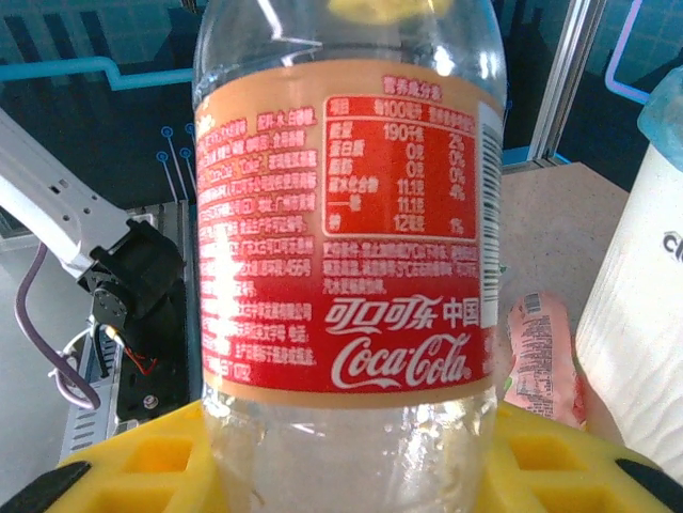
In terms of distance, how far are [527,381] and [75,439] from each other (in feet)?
1.435

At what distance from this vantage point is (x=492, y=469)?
61 mm

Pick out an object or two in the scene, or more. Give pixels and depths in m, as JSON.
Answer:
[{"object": "white bottle", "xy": [640, 310], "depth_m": 0.294}]

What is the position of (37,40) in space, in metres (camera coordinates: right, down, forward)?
(-0.392, -0.283, 0.532)

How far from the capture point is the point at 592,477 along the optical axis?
0.191 feet

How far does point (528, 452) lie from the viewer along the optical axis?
0.070 metres

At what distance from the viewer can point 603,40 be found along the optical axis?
28.27 inches

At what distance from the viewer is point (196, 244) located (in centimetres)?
64.2

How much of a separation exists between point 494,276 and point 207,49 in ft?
0.194

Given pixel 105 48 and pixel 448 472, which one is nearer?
pixel 448 472

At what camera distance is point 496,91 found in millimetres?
68

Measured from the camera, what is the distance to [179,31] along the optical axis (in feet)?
1.888

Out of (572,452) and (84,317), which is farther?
(84,317)

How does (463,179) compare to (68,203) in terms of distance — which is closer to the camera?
(463,179)

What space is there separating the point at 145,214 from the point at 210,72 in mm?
712

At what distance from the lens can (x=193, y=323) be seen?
1.688 ft

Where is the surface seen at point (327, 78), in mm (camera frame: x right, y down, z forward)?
(-2, -24, 55)

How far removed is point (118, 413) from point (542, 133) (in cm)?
87.8
